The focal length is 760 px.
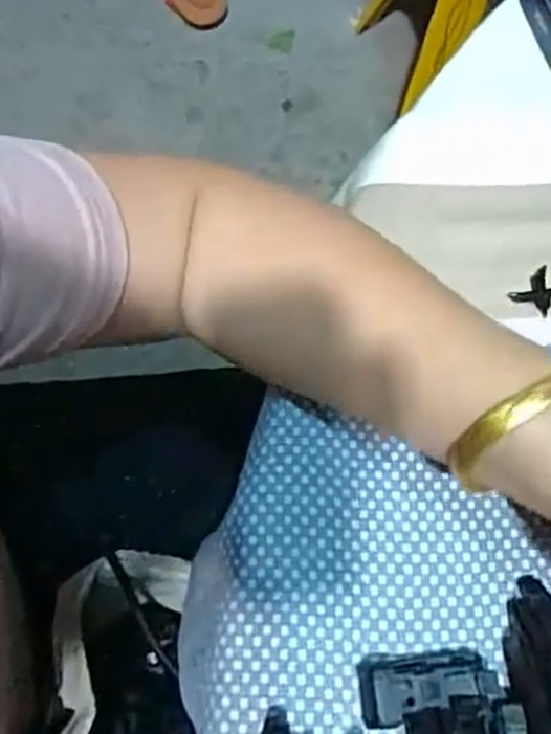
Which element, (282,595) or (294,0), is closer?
(282,595)

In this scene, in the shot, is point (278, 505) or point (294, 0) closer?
point (278, 505)

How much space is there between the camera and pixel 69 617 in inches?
17.75

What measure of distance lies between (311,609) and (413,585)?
0.041m

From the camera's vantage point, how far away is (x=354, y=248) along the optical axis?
28.7 cm

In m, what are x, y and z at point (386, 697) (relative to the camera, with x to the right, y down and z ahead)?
(0.039, 0.114, 0.291)

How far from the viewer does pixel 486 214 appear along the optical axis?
1.180ft

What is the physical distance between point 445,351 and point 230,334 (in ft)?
0.290

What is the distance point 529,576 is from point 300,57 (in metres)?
1.320

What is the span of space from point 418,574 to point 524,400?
0.359 ft

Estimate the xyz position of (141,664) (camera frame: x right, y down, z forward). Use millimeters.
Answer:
(-95, 206, 587)

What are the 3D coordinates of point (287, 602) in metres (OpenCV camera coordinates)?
(0.005, 0.087, 0.309)

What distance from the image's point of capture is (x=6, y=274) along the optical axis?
0.805 feet

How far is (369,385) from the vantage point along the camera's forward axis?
0.940ft

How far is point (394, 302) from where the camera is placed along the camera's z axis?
0.903ft

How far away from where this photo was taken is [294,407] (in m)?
0.332

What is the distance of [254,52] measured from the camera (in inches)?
55.97

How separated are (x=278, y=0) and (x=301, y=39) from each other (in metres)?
0.101

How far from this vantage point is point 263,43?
1.423 m

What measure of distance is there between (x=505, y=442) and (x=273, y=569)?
119mm
